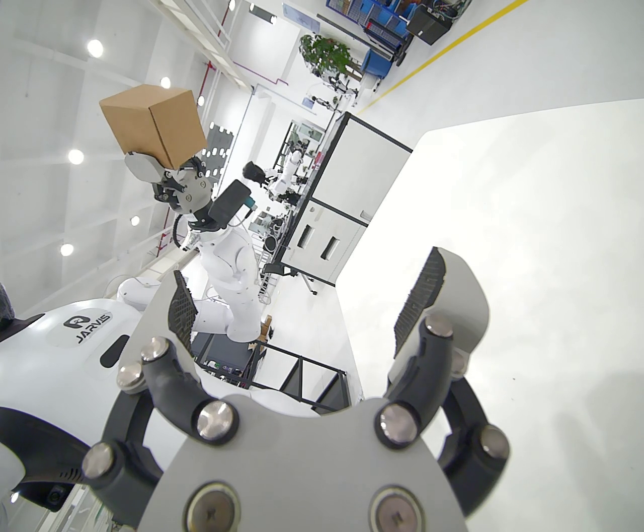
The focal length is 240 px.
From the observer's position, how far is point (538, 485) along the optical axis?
0.626ft

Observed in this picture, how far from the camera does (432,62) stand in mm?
2818

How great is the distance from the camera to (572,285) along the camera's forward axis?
0.24 m

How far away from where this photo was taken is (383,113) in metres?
3.91

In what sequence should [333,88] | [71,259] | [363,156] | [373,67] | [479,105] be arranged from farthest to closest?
[333,88] > [373,67] > [71,259] > [479,105] > [363,156]

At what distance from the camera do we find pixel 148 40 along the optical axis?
11.031 feet

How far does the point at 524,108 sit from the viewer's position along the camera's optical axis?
4.078ft

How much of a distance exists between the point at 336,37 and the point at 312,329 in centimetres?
537.2

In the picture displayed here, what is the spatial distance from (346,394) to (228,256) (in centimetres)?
165.3

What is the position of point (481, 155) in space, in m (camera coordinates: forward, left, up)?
(0.459, -0.330, 0.196)

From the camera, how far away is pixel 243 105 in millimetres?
5698

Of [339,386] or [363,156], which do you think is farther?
[339,386]

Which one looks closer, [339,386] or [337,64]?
[339,386]

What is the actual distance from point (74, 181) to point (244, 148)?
3.54m

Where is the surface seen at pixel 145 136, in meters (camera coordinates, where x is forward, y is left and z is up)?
(0.285, 0.205, 0.145)

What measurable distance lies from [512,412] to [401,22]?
5227 mm

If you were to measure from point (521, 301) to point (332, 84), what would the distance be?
6339 millimetres

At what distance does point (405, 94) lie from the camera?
3.28 metres

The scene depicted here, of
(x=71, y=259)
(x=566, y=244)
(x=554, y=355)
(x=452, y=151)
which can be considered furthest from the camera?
(x=71, y=259)

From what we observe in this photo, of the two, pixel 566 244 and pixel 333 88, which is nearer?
pixel 566 244

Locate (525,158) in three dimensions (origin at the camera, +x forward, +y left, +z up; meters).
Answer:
(0.359, -0.334, 0.153)

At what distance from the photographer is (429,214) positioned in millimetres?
547

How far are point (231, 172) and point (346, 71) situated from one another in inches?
136.21
